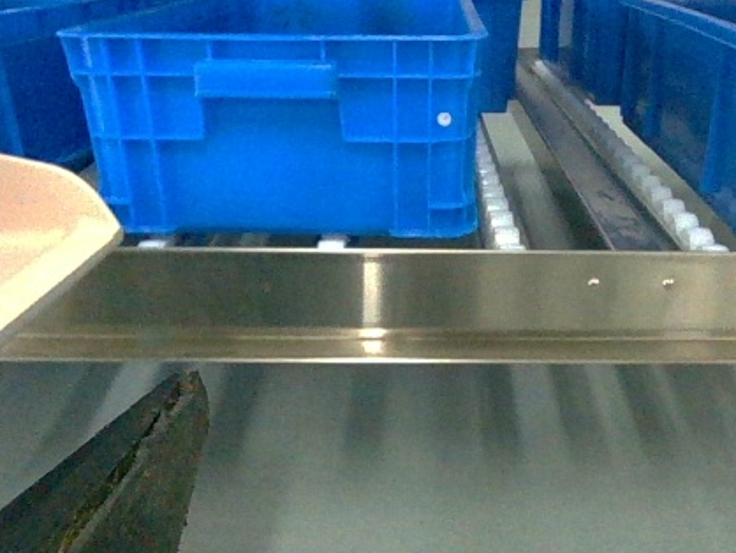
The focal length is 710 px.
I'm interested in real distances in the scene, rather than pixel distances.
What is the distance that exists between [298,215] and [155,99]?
5.45 inches

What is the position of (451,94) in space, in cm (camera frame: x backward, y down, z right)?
(-51.6, -13.6, 6.3)

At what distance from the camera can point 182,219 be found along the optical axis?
0.585 metres

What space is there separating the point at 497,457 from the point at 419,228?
38.2 centimetres

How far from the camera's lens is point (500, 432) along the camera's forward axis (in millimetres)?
860

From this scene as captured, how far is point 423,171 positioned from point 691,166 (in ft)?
1.061

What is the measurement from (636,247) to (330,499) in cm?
45.6

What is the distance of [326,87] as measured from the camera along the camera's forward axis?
0.503 metres

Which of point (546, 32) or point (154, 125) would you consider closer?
point (154, 125)

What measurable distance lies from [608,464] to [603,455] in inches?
0.51

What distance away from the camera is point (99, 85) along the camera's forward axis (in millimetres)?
535

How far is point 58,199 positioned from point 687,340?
1.489ft

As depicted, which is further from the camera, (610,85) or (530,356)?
(610,85)

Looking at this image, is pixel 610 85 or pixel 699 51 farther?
pixel 610 85

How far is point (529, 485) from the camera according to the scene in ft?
2.608

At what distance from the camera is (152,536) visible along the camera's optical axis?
0.287 ft

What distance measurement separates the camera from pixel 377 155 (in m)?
0.542

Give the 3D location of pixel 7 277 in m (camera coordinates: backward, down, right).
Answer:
(-0.287, 0.000, -0.140)

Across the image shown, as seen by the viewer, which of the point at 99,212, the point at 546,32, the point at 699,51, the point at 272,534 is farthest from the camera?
the point at 546,32

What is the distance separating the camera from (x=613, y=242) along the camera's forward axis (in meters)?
0.525

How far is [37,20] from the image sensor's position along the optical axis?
69.5cm

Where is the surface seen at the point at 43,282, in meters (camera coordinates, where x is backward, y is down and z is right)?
(-0.288, 0.002, -0.127)

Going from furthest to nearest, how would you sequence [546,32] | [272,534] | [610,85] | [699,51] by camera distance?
[546,32]
[610,85]
[272,534]
[699,51]
